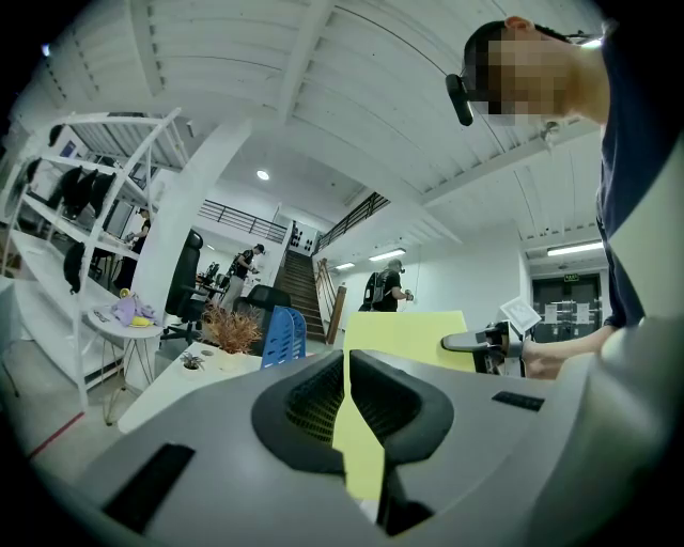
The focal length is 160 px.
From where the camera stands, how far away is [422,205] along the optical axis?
1955 mm

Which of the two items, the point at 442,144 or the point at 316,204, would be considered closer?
the point at 442,144

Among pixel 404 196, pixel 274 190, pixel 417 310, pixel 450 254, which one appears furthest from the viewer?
pixel 274 190

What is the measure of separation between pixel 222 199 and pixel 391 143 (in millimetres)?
7000

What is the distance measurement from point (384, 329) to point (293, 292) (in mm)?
4325

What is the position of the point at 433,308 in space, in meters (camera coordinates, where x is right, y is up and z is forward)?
(1.655, -0.671, 2.705)

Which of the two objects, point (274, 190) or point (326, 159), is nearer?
point (326, 159)

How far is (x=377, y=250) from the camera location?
166.78 inches

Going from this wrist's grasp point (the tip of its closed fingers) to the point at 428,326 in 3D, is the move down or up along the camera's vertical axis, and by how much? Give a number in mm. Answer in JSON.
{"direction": "down", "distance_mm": 51}

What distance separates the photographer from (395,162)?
5.375 feet

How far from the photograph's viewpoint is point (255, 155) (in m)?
4.63

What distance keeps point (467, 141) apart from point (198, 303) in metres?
3.17

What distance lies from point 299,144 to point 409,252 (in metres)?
3.13

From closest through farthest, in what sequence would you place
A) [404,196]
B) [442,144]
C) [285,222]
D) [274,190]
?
[442,144] → [404,196] → [274,190] → [285,222]

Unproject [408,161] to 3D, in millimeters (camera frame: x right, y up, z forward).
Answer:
(754, 1271, 1574)

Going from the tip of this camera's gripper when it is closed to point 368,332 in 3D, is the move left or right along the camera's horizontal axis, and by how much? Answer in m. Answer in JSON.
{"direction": "right", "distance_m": 0.040}

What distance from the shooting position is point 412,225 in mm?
2772

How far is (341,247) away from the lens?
14.867 ft

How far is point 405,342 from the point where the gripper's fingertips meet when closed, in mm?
199

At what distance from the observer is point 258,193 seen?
6305mm

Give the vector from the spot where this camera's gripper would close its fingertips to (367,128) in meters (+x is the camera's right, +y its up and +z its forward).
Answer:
(0.232, 1.505, 1.196)

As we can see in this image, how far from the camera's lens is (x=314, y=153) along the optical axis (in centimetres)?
145.0

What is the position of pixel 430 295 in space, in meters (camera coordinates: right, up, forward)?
(1.658, -0.451, 2.848)

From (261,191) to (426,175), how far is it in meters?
7.17

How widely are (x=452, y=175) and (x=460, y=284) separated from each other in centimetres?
172.8

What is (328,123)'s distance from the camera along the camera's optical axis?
1321 millimetres
